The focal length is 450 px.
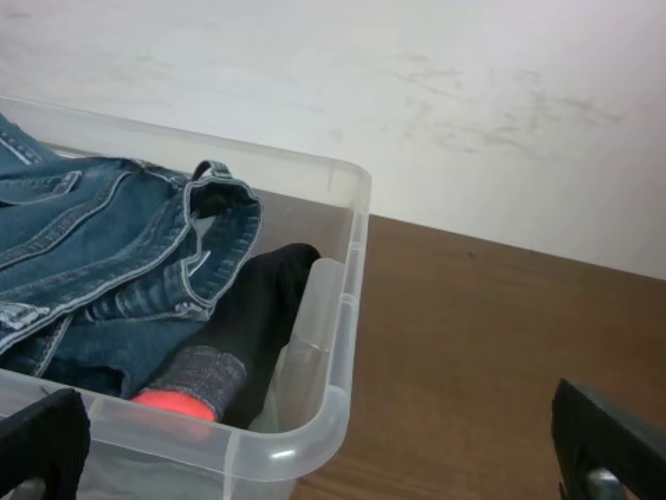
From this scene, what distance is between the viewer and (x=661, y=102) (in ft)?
1.705

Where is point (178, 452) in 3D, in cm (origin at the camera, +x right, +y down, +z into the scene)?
(-4.5, 5.8, 12.6)

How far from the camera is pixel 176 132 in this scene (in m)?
0.359

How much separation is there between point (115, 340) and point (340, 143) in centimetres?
45.4

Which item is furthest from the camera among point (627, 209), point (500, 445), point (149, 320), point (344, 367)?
point (627, 209)

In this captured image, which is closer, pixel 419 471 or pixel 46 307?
pixel 46 307

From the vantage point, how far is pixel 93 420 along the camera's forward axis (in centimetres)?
12.5

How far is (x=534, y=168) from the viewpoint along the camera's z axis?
22.68 inches

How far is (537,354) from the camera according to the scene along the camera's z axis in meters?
0.425

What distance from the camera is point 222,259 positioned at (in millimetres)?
301

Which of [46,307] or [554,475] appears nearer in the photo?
[46,307]

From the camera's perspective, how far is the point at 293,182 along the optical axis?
14.42 inches

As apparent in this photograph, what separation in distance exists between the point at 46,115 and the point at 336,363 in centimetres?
34.8

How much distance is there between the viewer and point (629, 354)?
1.492 feet

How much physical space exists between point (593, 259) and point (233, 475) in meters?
0.620

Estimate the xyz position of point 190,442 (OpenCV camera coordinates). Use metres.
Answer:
(-0.041, 0.056, 0.127)

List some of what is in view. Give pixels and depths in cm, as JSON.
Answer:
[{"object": "sock", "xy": [229, 349], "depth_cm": 22.6}, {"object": "jeans", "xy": [29, 257], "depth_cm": 23.0}]

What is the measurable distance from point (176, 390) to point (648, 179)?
595 millimetres
